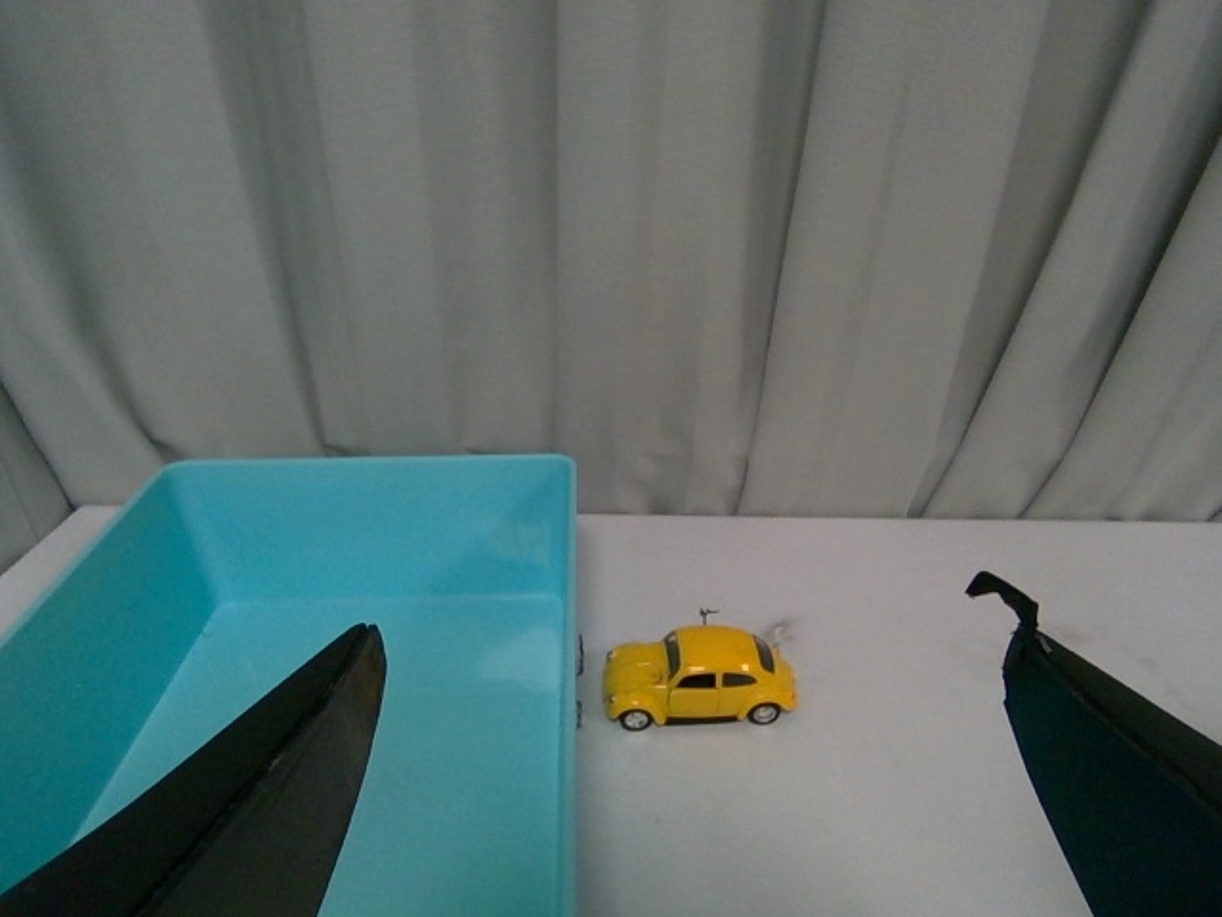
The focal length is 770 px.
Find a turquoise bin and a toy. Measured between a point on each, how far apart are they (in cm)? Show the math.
Turquoise bin: at (235, 564), depth ~ 47.6 cm
Toy: at (711, 669), depth ~ 39.5 cm
Offset in the image plane ~ 29.1 cm
Depth offset = 47.6 - 39.5 = 8.1 cm
Distance = sqrt(offset in the image plane**2 + depth offset**2) = sqrt(29.1**2 + 8.1**2) = 30.2 cm
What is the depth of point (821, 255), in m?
0.445
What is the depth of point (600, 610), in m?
0.490
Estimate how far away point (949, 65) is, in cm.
38.9
